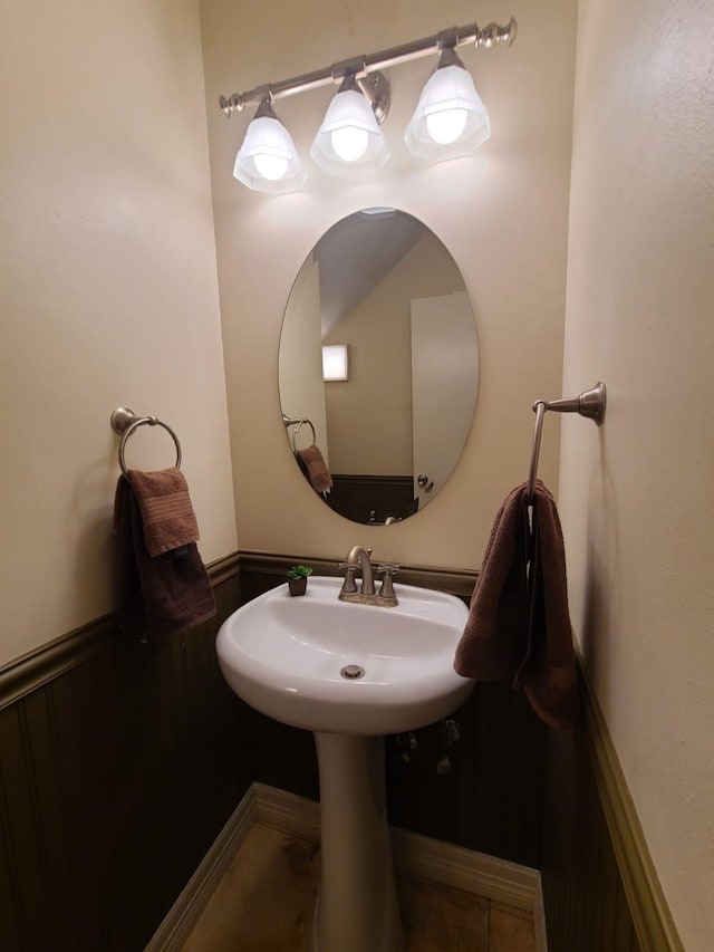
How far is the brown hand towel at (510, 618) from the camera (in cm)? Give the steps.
Edges: (524, 484), (550, 725)
Real size: about 38.3 cm
Size in the image = sqrt((550 - 524)^2 + (725 - 484)^2) = 242 px
Focal length: about 420 px
Depth = focal length * real size / size in the image = 420 * 38.3 / 242 = 66.5 cm
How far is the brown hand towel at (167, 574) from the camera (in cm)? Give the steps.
Edges: (129, 470), (173, 635)
Real size: about 37.9 cm
Size in the image = sqrt((173 - 129)^2 + (635 - 470)^2) = 171 px
Depth = focal length * real size / size in the image = 420 * 37.9 / 171 = 93.1 cm
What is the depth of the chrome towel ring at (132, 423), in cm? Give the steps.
Edges: (117, 443), (180, 443)
Real size: about 14.5 cm
Size in the image = 180 - 117 = 63 px
Depth = focal length * real size / size in the image = 420 * 14.5 / 63 = 96.7 cm
